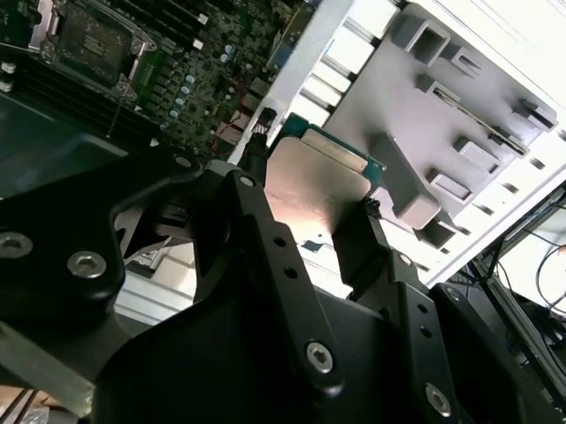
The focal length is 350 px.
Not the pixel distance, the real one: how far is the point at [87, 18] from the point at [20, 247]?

distance from the point at [87, 18] to the point at [20, 247] is roughly 343 mm

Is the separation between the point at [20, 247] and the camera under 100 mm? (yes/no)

yes

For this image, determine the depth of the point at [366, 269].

As far as I can tell, the point at [366, 269] is 128 mm from the camera.

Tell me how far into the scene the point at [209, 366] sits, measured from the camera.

The point at [209, 366] has a depth from the camera of 60 mm.

